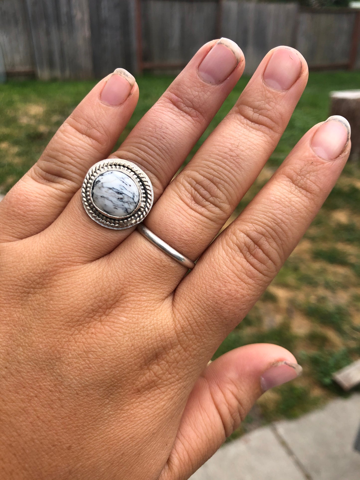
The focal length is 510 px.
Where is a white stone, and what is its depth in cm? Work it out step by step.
Location: (115, 194)
Edge pixels: (96, 178), (134, 209)
Size in pixels = sqrt((134 - 96)^2 + (209 - 178)^2) = 49 px
Physical size ≈ 1.5 cm
Depth = focal length * physical size / size in pixels = 510 * 1.5 / 49 = 15.6 cm
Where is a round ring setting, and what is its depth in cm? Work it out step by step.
Location: (116, 194)
Edge pixels: (88, 171), (145, 215)
Size in pixels = sqrt((145 - 88)^2 + (215 - 171)^2) = 72 px
Physical size ≈ 2.3 cm
Depth = focal length * physical size / size in pixels = 510 * 2.3 / 72 = 16.3 cm
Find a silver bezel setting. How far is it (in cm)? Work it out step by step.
Location: (137, 180)
Edge pixels: (90, 170), (145, 216)
Size in pixels = sqrt((145 - 90)^2 + (216 - 170)^2) = 72 px
Physical size ≈ 2.3 cm
Depth = focal length * physical size / size in pixels = 510 * 2.3 / 72 = 16.3 cm
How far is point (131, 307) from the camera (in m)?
0.164
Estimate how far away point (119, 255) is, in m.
0.166
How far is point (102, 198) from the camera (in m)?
0.159
